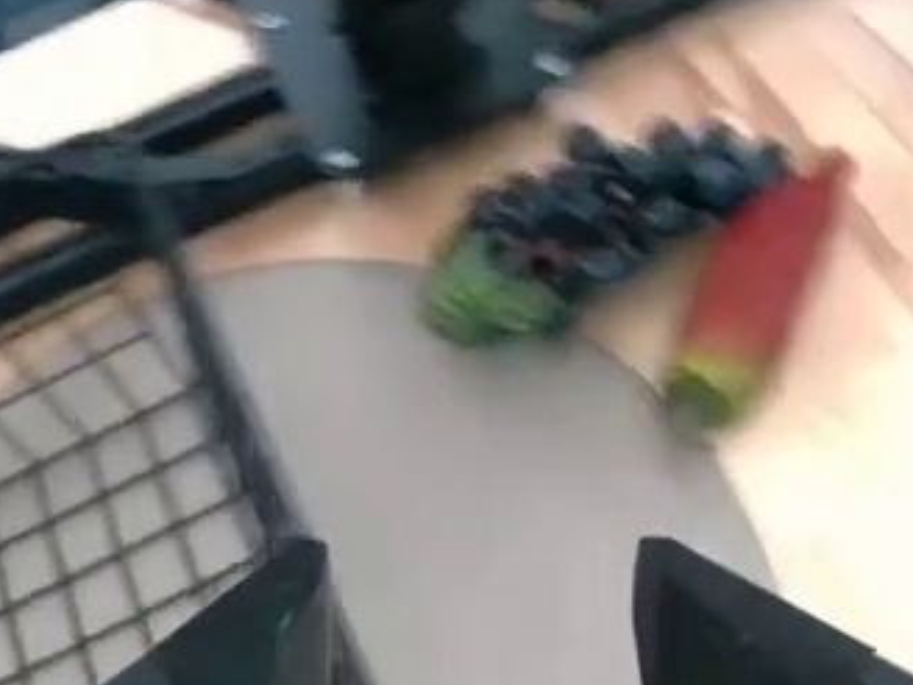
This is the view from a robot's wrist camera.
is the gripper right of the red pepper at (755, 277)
no
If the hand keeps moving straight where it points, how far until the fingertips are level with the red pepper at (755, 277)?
24.1 cm
